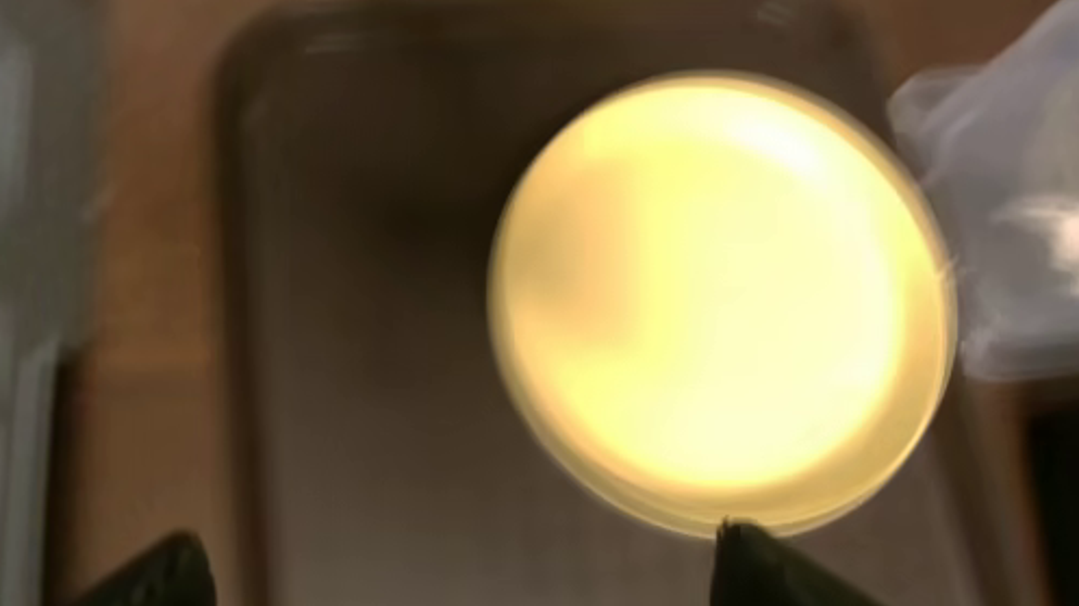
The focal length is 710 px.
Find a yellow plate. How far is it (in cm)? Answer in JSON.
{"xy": [721, 305], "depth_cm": 30.1}
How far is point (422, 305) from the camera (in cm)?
29.7
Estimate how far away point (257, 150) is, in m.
0.309
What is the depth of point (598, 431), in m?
0.286
